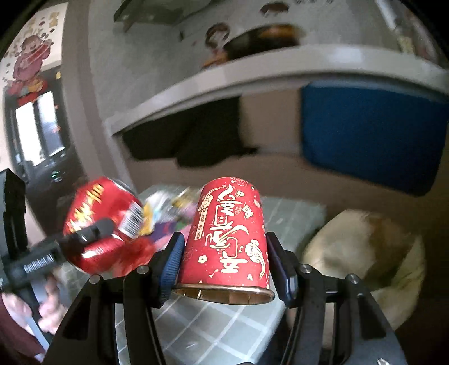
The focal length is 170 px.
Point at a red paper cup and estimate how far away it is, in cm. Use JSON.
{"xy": [228, 238], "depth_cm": 8.7}
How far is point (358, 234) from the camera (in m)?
0.226
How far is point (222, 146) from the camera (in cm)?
45.0
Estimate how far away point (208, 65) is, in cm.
69.1
